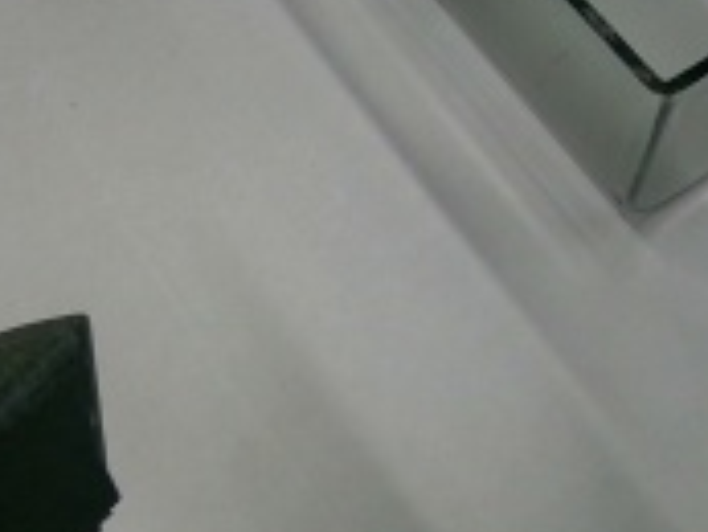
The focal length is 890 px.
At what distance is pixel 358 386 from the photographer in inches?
5.82

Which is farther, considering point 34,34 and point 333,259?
point 34,34

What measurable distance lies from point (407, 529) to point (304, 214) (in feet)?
0.191

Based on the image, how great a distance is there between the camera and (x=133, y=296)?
159 mm

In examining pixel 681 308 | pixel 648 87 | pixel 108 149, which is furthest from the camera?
pixel 108 149

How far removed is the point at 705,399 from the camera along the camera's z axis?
140mm

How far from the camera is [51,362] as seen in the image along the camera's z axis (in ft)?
0.260

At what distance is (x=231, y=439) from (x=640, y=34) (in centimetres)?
10.7

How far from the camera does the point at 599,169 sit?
0.152 meters

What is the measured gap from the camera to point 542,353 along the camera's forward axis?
0.146 m

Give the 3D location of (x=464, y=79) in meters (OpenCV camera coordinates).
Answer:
(0.021, -0.035, 0.169)

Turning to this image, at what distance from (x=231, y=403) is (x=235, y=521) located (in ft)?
0.064

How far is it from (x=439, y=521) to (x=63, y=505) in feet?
0.233

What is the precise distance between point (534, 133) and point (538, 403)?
0.167ft

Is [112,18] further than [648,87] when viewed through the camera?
Yes

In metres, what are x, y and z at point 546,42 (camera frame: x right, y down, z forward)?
(0.030, -0.034, 0.136)

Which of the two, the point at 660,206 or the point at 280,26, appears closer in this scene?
the point at 660,206

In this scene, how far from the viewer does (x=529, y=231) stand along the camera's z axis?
0.155 metres

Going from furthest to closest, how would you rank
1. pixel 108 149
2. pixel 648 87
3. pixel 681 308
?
pixel 108 149 → pixel 681 308 → pixel 648 87

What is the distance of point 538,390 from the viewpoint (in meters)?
0.144

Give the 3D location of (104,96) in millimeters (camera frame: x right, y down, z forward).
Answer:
(-47, -32, 177)

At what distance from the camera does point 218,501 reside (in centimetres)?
14.3
